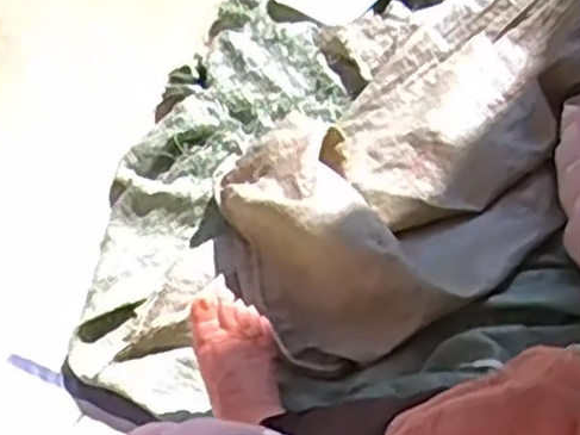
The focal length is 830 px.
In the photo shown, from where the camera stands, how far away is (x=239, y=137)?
1.106 metres

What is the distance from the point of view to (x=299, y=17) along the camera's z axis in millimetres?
1247

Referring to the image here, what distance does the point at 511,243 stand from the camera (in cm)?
91.4

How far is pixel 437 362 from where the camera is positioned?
84.1 centimetres

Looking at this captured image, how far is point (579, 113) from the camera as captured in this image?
3.156 ft

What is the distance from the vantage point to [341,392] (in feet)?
2.884

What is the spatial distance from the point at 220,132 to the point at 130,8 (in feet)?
1.263

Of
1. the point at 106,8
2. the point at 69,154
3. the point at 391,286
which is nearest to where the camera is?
the point at 391,286

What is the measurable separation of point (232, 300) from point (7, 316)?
0.326m

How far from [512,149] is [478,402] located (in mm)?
859

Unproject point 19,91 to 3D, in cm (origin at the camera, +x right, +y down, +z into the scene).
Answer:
(-39.2, -18.4, 128.0)

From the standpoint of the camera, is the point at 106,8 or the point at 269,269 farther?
the point at 106,8

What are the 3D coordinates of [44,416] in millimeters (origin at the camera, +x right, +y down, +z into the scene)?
(-264, 217, 930)

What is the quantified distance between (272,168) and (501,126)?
0.299 m

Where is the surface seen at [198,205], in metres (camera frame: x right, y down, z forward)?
(-0.113, -0.014, 1.055)

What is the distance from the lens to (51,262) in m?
1.079

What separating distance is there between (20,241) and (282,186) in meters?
0.380

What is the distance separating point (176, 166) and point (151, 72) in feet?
0.697

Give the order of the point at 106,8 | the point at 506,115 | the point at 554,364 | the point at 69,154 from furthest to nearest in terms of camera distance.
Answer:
the point at 106,8, the point at 69,154, the point at 506,115, the point at 554,364

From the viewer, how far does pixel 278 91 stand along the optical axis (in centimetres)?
116.6

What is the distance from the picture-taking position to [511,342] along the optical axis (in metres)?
0.861

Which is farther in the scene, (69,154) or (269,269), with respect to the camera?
(69,154)

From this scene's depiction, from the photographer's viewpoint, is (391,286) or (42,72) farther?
(42,72)
